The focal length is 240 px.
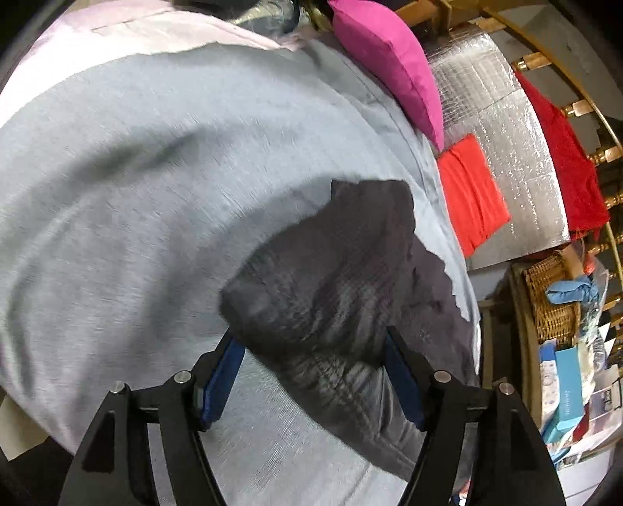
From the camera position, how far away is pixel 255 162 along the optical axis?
0.179m

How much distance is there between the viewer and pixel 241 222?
0.161 metres

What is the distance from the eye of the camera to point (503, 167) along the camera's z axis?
688 millimetres

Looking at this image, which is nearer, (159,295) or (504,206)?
(159,295)

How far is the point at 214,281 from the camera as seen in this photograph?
0.138 meters

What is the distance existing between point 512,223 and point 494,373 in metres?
0.687

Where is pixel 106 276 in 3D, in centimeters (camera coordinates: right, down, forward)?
(-11.1, 0.5, 9.5)

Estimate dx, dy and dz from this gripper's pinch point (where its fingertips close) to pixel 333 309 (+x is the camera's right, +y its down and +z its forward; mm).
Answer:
(12, -14, -15)

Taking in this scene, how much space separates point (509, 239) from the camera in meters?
0.813

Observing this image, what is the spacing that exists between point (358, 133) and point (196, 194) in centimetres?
32.7

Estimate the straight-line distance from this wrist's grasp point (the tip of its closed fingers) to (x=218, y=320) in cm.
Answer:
5.5

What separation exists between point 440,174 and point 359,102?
437 mm

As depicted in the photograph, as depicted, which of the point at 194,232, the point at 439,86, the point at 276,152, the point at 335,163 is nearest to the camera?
the point at 194,232

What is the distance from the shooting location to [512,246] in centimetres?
81.4

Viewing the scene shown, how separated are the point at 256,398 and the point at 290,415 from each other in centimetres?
3.1

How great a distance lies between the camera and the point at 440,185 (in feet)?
1.902

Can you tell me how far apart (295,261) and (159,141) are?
128 mm

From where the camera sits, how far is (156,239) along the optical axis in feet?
0.387

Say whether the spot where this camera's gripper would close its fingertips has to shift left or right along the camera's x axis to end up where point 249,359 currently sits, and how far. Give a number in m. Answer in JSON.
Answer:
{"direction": "left", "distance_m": 0.039}

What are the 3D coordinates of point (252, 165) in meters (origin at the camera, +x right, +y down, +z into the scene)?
(-0.046, -0.082, 0.177)

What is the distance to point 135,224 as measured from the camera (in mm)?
110

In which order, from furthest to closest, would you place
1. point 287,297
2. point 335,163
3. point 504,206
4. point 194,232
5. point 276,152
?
1. point 504,206
2. point 335,163
3. point 276,152
4. point 194,232
5. point 287,297

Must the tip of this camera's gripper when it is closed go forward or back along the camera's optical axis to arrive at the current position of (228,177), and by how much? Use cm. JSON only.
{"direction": "forward", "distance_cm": 2.8}

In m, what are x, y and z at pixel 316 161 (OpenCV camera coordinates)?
(0.007, -0.116, 0.245)

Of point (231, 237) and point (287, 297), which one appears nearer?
point (287, 297)

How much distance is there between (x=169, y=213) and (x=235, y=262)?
0.177 feet

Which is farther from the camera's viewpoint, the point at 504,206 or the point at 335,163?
the point at 504,206
